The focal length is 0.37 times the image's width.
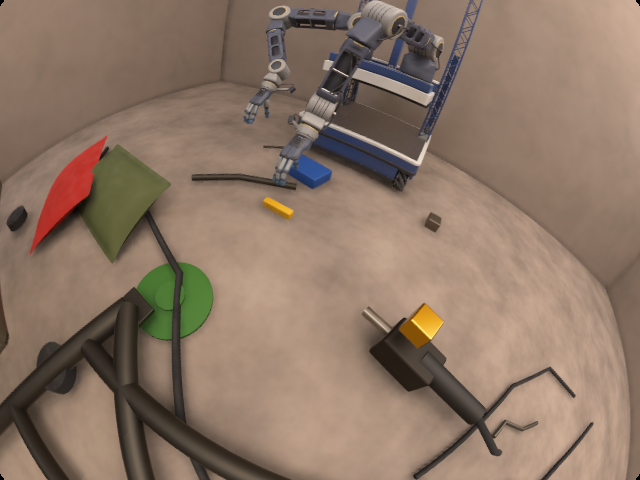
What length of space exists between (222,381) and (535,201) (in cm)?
208.9

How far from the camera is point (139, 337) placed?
407 millimetres

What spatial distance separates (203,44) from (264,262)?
2242 millimetres

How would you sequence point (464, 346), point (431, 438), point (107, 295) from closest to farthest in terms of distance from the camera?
point (431, 438)
point (107, 295)
point (464, 346)

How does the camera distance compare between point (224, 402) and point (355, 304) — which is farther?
point (355, 304)

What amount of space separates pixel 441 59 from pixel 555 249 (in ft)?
5.132

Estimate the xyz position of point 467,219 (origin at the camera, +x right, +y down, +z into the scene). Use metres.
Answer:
(0.732, -0.102, 1.028)

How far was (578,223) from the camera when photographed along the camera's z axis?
1.086m

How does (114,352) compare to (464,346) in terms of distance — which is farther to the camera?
(464,346)

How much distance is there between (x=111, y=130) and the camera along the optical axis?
100.2 cm

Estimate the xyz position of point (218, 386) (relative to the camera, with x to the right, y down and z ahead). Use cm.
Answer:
(-20.8, 30.0, 39.5)

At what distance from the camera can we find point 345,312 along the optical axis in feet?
1.901

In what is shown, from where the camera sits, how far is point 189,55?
145.3 cm

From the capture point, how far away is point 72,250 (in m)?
0.474

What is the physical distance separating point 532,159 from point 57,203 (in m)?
2.503

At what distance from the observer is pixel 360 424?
0.395 m

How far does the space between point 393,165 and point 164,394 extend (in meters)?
1.064

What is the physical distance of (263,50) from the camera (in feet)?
5.217

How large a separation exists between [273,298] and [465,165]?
161.3 centimetres

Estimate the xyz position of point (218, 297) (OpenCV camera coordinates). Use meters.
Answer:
(-0.246, 0.139, 0.532)

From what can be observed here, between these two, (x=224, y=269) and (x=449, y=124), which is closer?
(x=224, y=269)

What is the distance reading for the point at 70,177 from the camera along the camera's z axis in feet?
1.652

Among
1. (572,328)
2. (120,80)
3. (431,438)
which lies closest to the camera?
(431,438)
